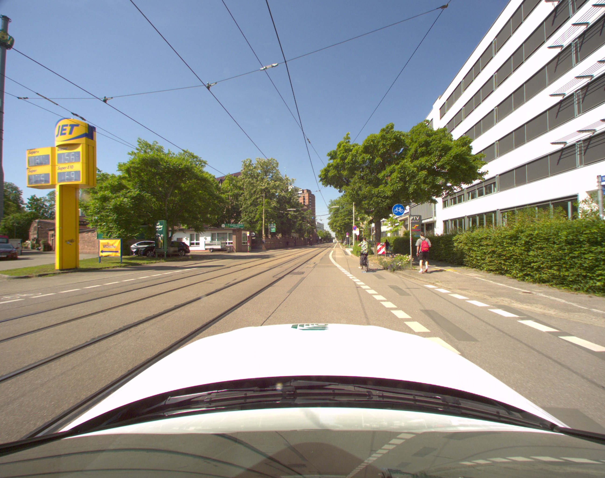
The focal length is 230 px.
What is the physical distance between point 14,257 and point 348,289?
29.2 metres

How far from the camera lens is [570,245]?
20.2 feet

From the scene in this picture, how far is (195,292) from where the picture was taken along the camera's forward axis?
22.9ft

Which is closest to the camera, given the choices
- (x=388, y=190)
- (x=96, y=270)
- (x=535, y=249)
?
(x=535, y=249)

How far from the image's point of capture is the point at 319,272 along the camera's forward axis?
11119 mm

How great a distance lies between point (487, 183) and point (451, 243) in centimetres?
1419

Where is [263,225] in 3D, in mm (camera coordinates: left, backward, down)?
(9073, -47022, -2466)

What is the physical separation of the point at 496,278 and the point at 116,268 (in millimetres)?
19363

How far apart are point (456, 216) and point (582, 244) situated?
24702 millimetres

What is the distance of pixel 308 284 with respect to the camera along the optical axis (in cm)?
793

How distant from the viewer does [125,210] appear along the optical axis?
17.7 meters

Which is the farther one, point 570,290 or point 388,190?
point 388,190

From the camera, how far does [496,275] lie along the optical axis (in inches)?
336

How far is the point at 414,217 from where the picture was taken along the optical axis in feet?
124

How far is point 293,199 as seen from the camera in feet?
221

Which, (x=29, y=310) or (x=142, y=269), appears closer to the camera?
(x=29, y=310)

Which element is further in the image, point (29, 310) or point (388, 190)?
point (388, 190)

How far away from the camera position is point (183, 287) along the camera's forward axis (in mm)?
7813

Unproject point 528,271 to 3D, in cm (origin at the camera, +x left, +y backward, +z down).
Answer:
(-717, -731, 107)

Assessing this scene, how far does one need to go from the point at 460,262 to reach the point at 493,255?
305 cm

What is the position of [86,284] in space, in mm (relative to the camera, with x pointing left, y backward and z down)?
(8876, -9101, 1860)

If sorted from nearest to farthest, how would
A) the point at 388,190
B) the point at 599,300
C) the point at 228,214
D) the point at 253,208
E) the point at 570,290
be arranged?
the point at 599,300
the point at 570,290
the point at 388,190
the point at 253,208
the point at 228,214

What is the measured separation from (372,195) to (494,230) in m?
5.47
